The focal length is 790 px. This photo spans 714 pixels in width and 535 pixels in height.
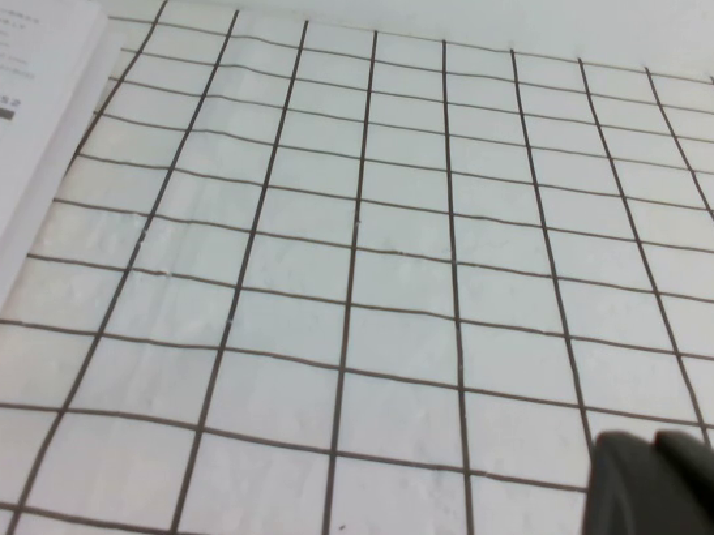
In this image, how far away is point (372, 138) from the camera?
452 mm

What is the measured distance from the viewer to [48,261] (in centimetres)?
33.4

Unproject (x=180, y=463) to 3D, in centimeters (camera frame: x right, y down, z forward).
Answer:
(-6.1, 6.8, 27.1)

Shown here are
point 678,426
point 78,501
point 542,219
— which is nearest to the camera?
point 78,501

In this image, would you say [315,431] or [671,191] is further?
[671,191]

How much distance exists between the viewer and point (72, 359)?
0.297 meters

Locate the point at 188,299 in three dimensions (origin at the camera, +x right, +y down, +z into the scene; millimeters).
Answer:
(-71, 13, 331)

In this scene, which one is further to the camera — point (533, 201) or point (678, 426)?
point (533, 201)

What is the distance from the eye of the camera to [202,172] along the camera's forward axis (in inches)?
15.81

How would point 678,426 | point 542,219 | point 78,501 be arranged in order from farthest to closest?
point 542,219 → point 678,426 → point 78,501

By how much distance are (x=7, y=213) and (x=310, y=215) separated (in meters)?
0.137

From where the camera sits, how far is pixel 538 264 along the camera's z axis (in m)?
0.389

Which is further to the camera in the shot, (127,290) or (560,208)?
(560,208)

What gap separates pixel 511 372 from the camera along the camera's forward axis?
0.330 metres

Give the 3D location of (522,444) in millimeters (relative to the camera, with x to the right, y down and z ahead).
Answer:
(63, 67, 302)

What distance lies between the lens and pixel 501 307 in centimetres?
36.0

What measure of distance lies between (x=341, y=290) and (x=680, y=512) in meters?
0.264

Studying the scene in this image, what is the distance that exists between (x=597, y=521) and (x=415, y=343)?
220mm

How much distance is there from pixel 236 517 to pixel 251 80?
296mm

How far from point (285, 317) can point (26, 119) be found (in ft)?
0.551

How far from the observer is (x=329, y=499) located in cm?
27.0

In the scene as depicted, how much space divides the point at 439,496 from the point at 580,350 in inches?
4.17

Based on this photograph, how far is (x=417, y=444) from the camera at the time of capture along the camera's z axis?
0.294 m
